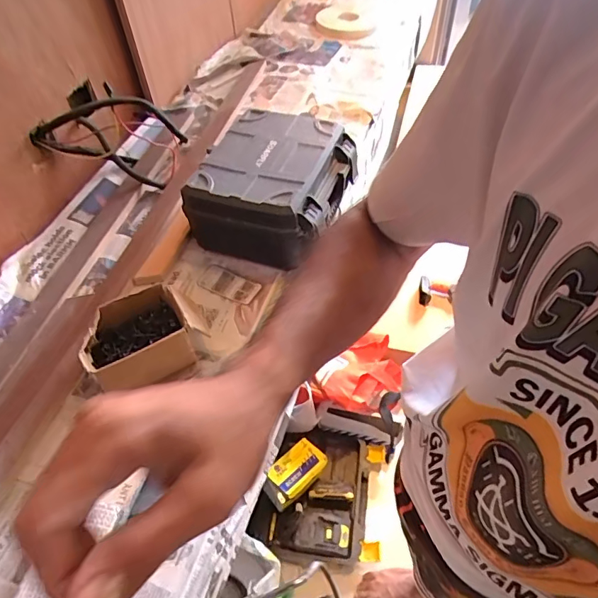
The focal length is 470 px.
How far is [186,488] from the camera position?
196 mm

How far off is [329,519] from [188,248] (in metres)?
0.812

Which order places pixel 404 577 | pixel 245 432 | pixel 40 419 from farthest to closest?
pixel 404 577 → pixel 40 419 → pixel 245 432

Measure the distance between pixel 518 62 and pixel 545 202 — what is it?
6.9cm

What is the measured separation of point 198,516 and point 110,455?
0.044m

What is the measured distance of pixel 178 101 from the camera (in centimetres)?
110.6

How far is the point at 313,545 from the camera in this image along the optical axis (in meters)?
1.157

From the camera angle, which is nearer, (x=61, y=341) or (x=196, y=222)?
(x=61, y=341)

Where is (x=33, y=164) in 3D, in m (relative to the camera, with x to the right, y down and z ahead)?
(-0.463, -0.235, 0.828)

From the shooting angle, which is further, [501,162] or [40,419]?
[40,419]

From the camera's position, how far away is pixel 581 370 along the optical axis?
0.763 ft

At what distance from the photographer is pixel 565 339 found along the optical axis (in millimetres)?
230

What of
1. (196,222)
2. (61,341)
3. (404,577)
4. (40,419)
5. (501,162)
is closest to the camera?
(501,162)

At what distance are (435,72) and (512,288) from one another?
8.478 feet

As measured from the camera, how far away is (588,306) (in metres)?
0.213

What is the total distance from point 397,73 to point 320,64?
0.266 metres

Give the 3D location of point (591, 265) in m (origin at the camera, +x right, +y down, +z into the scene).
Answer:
(0.129, -0.015, 0.206)

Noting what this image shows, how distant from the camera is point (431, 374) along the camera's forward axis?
0.454 m

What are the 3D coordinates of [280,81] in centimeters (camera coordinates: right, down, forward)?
(-4.6, -54.7, 119.8)

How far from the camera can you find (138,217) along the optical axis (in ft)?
2.946

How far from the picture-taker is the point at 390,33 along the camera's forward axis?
54.00 inches

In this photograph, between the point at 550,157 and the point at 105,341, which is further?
the point at 105,341

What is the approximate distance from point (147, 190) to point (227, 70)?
497 millimetres
